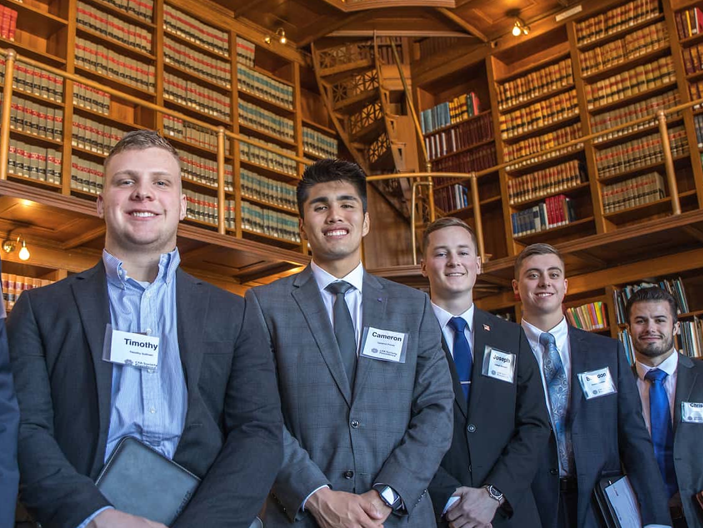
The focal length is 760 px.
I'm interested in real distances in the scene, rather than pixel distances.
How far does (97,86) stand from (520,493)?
4.60m

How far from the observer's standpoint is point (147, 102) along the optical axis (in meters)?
6.22

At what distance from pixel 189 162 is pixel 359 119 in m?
2.30

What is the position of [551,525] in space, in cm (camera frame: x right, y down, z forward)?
(65, 85, 255)

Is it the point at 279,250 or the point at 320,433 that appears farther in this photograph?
the point at 279,250

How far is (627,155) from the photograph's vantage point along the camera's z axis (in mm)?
7126

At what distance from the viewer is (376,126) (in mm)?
8067

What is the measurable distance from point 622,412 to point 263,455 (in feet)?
5.85

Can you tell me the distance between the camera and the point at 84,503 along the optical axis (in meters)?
1.34

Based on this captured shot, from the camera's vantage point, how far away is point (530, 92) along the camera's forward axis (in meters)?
7.95

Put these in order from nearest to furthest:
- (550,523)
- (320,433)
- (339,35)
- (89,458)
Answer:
(89,458) < (320,433) < (550,523) < (339,35)

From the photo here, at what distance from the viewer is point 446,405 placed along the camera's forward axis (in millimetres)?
2105

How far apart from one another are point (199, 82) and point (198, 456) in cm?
627

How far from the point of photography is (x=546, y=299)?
3058mm

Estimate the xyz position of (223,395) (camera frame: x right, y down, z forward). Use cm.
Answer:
(-28, 29, 165)

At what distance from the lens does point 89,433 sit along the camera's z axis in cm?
147

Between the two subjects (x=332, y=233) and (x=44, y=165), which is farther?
(x=44, y=165)

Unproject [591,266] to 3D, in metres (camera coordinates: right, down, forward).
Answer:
(2.21, 0.03, 7.28)

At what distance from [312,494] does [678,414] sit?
6.56 feet

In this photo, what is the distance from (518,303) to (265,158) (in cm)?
281

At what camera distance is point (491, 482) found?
224cm

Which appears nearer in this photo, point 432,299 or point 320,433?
point 320,433

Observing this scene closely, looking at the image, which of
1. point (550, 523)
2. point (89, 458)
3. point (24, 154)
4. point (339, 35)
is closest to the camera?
point (89, 458)
